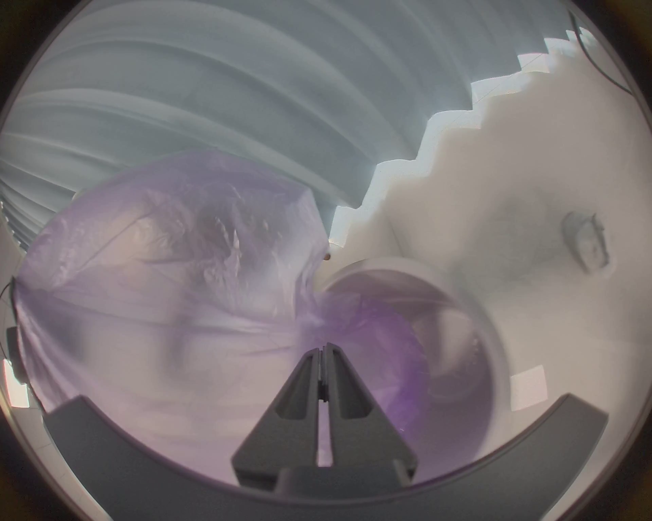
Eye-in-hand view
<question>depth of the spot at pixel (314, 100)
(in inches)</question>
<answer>Roughly 11.9 in</answer>
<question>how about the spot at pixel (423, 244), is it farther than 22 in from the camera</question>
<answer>No</answer>
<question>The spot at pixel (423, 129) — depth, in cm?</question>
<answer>Roughly 35.7 cm</answer>
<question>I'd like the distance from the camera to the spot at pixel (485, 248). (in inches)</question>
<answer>Roughly 9.6 in</answer>
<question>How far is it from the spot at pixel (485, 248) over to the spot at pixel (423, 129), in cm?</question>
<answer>Roughly 34.3 cm</answer>
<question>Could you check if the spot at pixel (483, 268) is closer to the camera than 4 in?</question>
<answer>No</answer>
